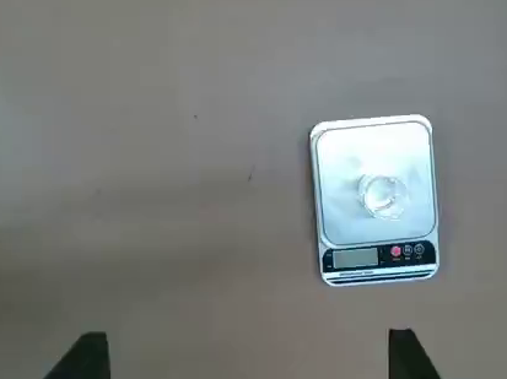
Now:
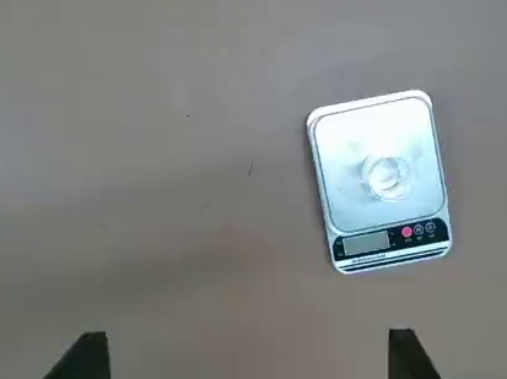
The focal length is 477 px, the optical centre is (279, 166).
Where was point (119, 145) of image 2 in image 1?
[126, 137]
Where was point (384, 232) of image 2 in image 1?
[374, 249]
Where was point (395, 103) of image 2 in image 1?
[397, 125]
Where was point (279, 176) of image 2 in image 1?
[277, 183]
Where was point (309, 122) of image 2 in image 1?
[313, 134]
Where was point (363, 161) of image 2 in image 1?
[361, 178]
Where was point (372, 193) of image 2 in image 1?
[366, 209]
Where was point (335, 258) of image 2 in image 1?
[324, 269]
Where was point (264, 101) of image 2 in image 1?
[271, 109]
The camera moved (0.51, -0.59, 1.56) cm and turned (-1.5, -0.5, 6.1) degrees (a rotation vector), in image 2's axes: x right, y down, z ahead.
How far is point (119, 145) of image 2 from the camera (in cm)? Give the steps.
In image 1: (126, 137)
Lens distortion: small
With the camera's turn undone = (126, 137) rotated by (1.5, 0.5, -6.1) degrees = (127, 141)
Disparity in x = 127 - 119 = 8 px, too small to triangulate
Depth ≈ 57.6 cm
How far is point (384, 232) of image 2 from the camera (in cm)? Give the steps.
In image 1: (374, 249)
Lens distortion: small
With the camera's turn undone = (374, 249) rotated by (1.5, 0.5, -6.1) degrees = (386, 226)
Disparity in y = 226 - 232 = -6 px, too small to triangulate
Depth ≈ 57.0 cm
